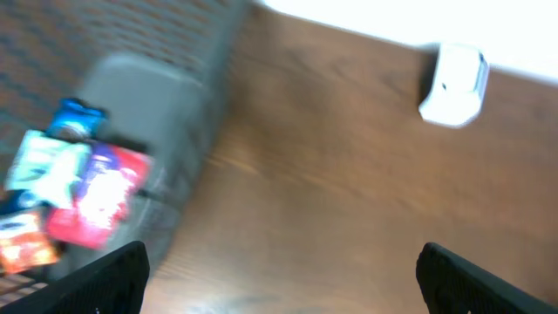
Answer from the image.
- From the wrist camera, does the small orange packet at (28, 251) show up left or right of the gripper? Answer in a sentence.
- With the gripper as reference, the small orange packet at (28, 251) sits to the left.
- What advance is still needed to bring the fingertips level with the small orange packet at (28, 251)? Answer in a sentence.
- Along the gripper's pointing direction, the small orange packet at (28, 251) lies ahead of the fingertips by 190mm.
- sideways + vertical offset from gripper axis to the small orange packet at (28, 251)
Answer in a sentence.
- The in-plane displacement from the gripper axis to the small orange packet at (28, 251) amounts to 315mm left and 188mm down.
